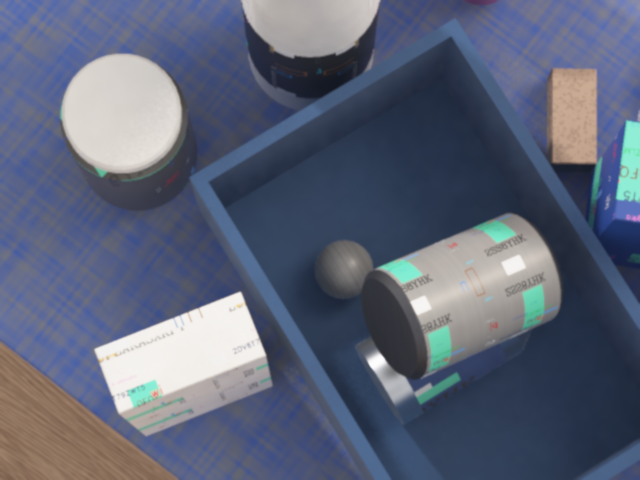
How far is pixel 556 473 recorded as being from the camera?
1414mm

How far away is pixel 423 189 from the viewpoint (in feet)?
4.740

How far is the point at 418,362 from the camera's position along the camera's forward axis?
1284 mm

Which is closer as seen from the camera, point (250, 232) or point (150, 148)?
point (150, 148)

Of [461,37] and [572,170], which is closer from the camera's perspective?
[461,37]

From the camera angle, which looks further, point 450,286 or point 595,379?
point 595,379

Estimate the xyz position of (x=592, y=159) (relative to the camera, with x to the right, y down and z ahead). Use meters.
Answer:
(0.185, -0.055, 1.420)

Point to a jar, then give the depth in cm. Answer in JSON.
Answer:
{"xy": [129, 131], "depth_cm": 131.3}

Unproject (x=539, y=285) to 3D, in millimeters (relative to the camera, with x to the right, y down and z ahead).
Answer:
(137, 28, 1305)

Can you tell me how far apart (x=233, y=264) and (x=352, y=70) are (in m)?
0.161

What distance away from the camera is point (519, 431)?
1.418m

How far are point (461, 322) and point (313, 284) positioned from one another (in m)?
0.177

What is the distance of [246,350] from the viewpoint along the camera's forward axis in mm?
1229

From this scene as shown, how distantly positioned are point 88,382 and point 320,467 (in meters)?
0.169

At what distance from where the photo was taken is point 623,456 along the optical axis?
1.299 metres

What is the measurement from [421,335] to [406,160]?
20.9 cm

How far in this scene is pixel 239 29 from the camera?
4.809ft

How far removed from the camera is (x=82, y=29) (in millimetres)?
1466
